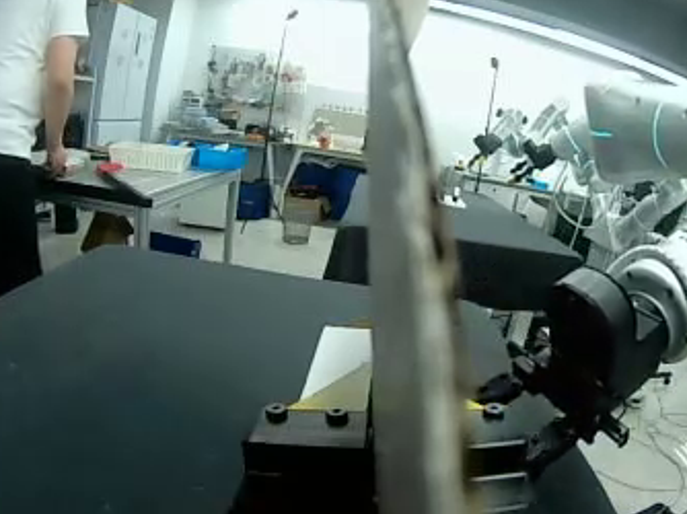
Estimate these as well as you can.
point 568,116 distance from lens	1.91 meters
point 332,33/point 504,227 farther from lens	point 332,33
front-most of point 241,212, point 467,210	point 467,210
